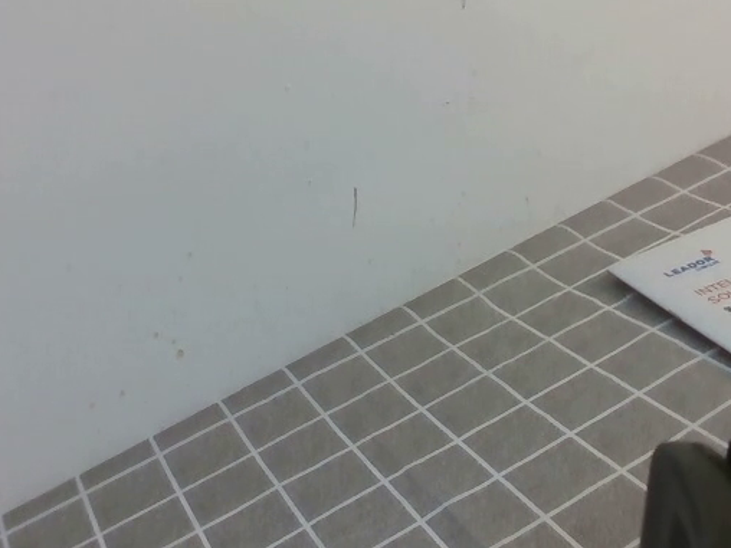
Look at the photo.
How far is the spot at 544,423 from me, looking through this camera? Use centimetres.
Around 50.6 centimetres.
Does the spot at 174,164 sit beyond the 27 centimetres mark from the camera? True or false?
True
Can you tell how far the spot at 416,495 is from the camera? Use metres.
Depth: 0.476 metres.
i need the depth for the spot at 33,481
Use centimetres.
I'd estimate 55.1 centimetres.
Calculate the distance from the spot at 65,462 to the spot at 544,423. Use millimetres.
It comes to 302 millimetres.
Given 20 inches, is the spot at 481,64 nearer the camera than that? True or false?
False
